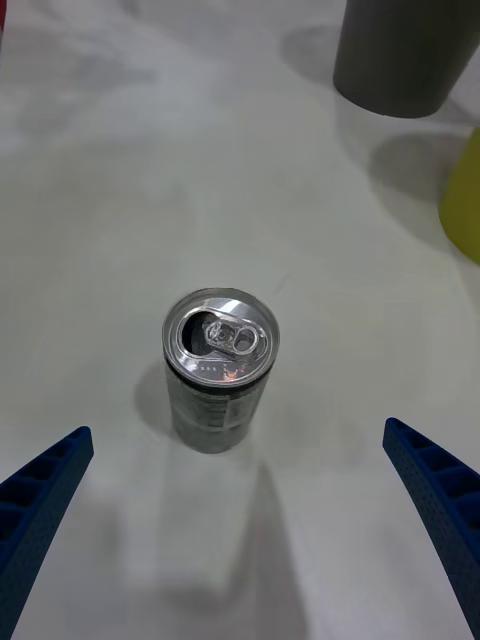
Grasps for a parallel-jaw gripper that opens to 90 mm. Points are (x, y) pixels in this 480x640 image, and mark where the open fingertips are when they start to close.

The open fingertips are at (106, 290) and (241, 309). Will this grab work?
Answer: No

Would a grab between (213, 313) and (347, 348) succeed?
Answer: No

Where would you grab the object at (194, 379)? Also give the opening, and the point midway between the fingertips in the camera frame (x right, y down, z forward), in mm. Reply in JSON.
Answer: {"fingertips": [[143, 354], [290, 375]], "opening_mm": 75, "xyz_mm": [-9, 21, 197]}

